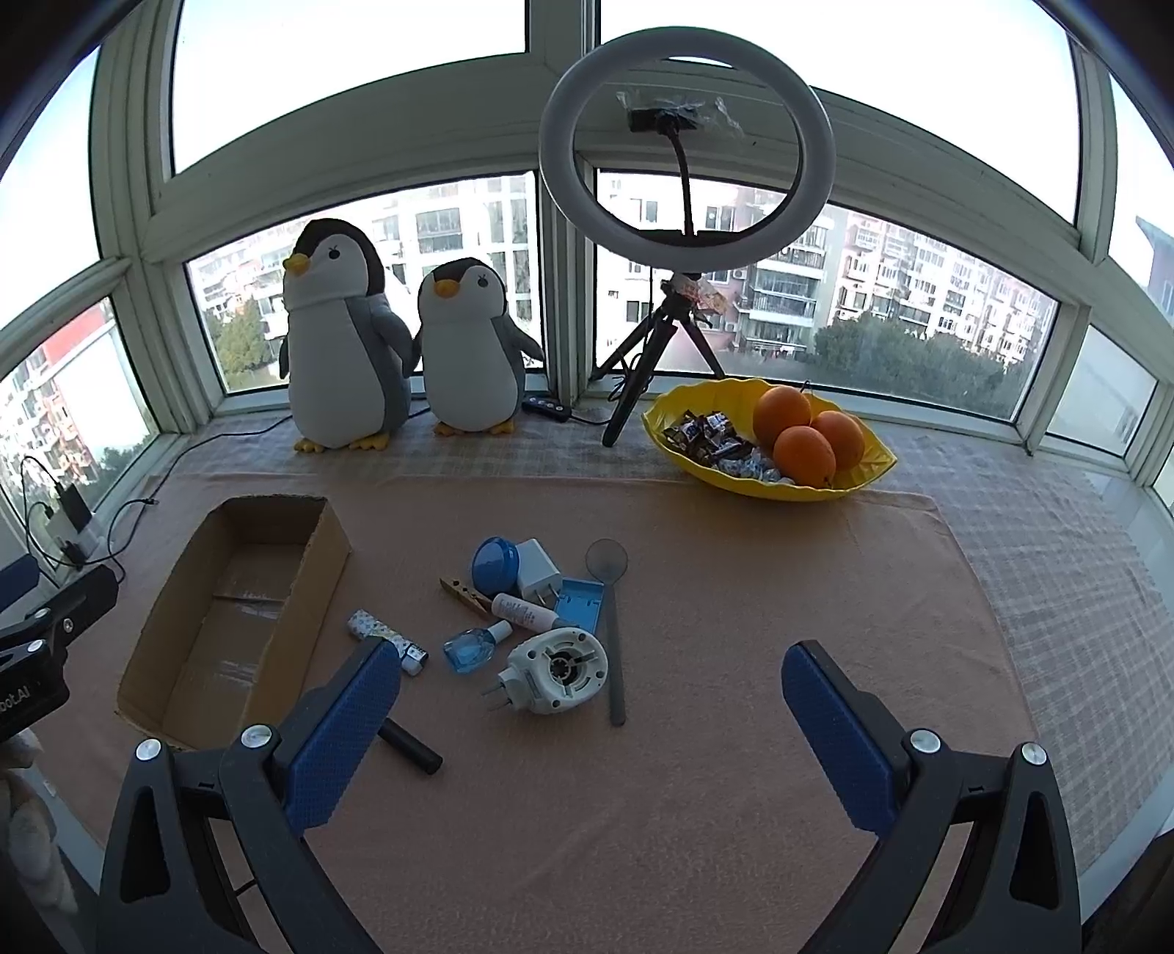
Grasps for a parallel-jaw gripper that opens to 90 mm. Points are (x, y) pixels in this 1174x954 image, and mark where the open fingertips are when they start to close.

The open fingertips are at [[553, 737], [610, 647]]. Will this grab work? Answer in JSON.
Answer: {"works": true}

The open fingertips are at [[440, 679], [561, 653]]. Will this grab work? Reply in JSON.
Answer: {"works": false, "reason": "finger_hits_object"}

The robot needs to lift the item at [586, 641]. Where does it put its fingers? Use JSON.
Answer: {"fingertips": [[488, 684], [619, 666]]}

